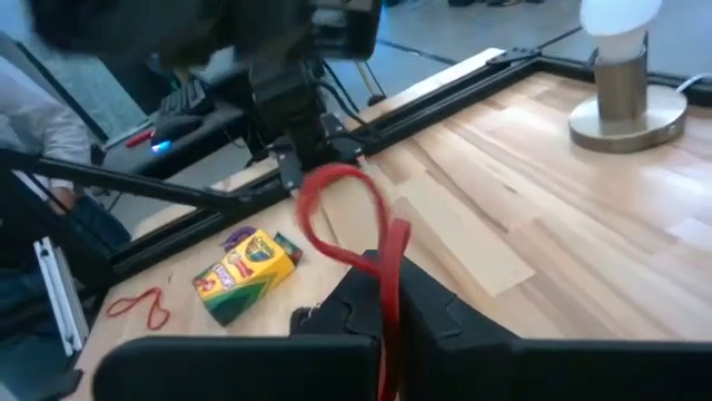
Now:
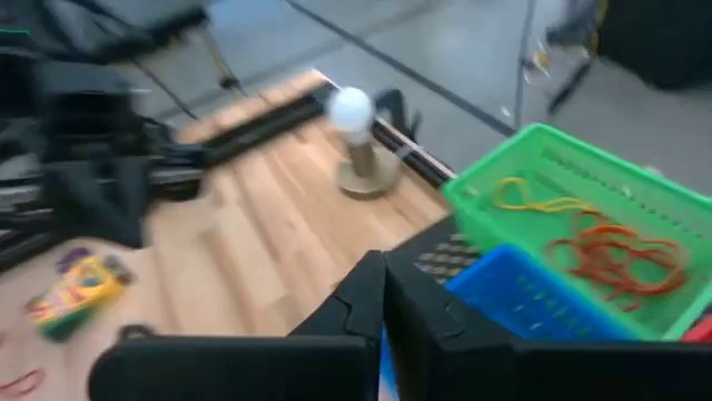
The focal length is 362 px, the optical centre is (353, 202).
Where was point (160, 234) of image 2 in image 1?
[332, 213]
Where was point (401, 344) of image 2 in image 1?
on the gripper
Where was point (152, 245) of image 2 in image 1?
[324, 223]
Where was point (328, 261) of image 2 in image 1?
[595, 227]
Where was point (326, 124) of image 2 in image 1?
[530, 89]
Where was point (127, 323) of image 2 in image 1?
[299, 306]
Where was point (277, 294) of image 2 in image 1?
[519, 273]
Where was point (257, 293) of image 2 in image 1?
[480, 272]
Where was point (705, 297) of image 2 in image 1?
out of view
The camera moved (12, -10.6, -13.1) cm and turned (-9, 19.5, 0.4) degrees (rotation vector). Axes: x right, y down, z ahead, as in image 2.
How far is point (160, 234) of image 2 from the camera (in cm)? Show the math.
Same point in image 1: (332, 213)
Lens distortion: small
With the camera's turn undone = (332, 213) rotated by (9, -19.5, -0.4) degrees = (200, 154)
Shift in y = 154 - 234 = -80 px
Pixels from centre = 154 - 202 = -48 px
Depth = (focal length · move down - pixels from centre · move ahead) / shift = (362 · (-10.6) - (-48) · (-13.1)) / (-80) = (-3837.2 - 628.8) / (-80) = -4466 / (-80) = 55.8 cm
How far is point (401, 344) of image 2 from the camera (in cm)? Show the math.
Same point in image 1: it moves with the camera, so can't triangulate
Estimated depth ≈ 8.0 cm
